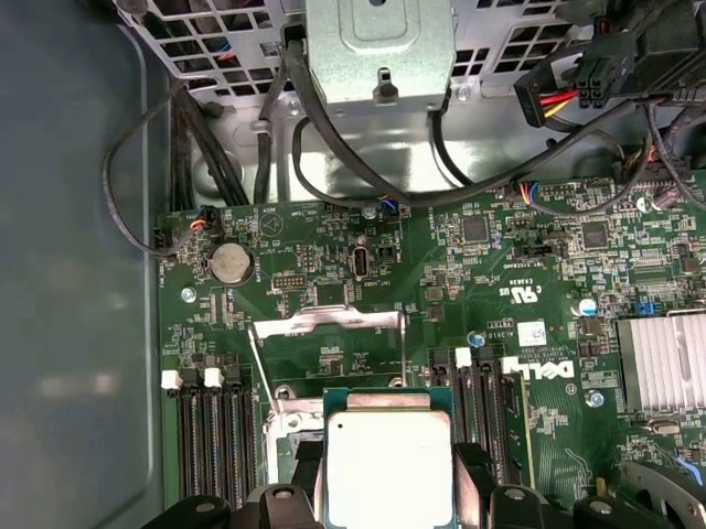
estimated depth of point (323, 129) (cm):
16
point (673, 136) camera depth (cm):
21
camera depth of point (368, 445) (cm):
15
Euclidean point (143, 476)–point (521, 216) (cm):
22
